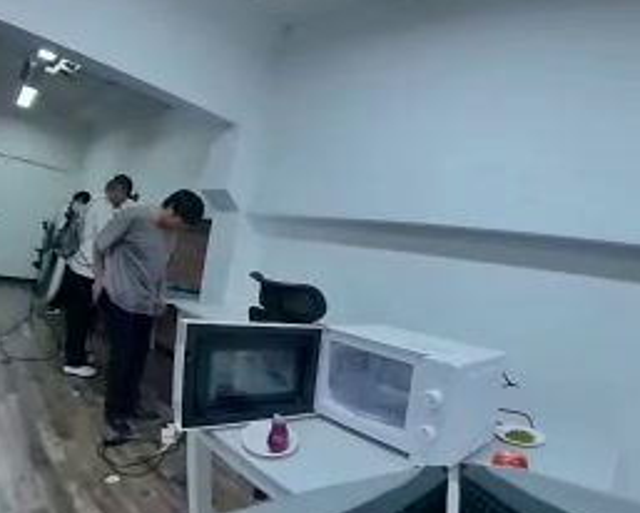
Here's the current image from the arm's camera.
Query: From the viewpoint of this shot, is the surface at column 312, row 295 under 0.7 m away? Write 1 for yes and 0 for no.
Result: 0
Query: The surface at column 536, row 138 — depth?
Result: 1.57 m
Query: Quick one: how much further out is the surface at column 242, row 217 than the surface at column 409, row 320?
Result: 1.08 m
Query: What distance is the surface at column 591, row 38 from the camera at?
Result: 1.42 m
